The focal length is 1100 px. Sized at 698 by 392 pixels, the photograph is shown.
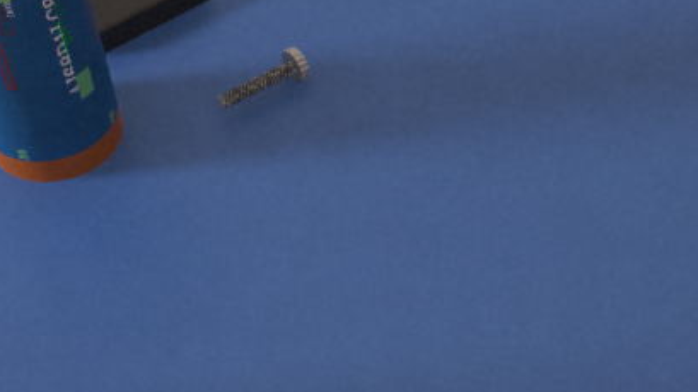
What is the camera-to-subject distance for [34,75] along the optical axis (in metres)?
0.516

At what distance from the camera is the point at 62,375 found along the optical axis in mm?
491

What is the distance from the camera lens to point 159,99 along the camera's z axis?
606 mm

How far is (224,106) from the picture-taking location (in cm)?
58.7

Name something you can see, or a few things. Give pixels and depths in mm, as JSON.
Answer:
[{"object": "bolt", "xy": [287, 69], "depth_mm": 602}]
